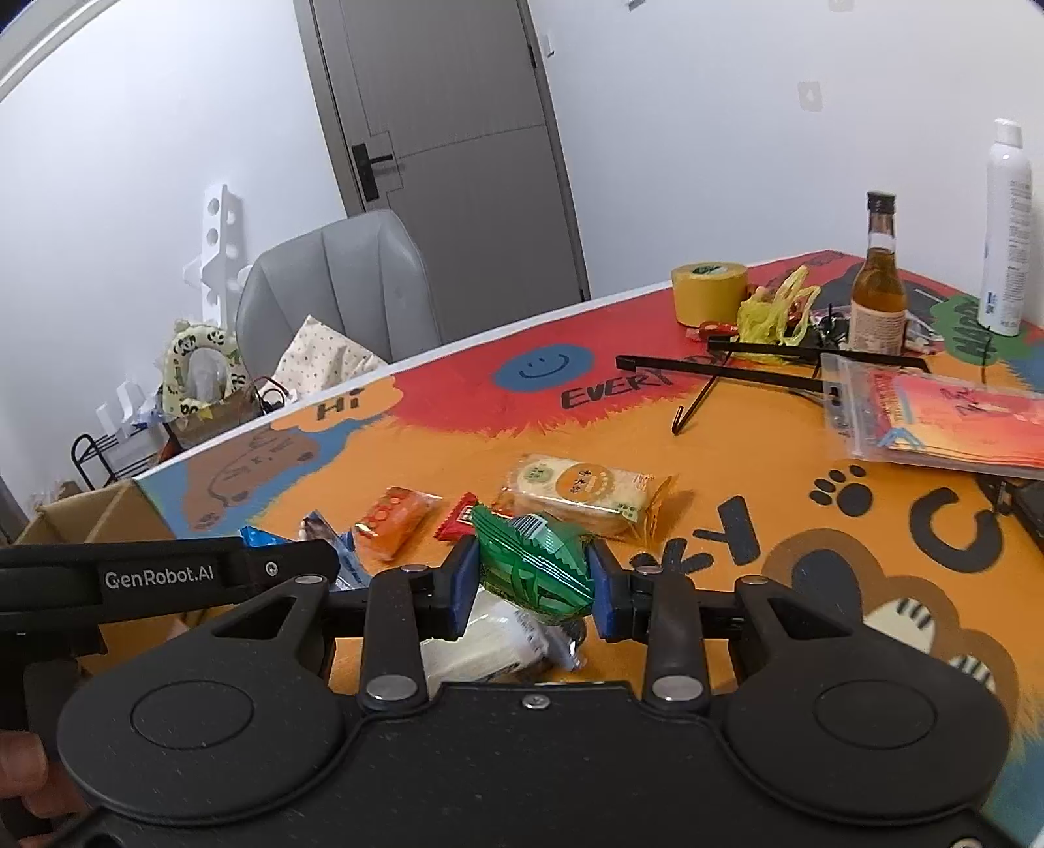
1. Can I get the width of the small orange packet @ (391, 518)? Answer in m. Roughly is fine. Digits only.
0.03
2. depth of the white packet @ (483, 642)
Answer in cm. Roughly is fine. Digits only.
19
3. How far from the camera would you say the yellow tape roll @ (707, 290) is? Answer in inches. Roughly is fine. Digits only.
17
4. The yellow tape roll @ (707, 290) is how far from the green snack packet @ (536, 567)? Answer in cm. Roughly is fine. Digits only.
39
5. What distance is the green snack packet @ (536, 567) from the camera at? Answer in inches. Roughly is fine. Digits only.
5
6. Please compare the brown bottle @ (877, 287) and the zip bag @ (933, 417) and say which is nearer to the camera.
zip bag
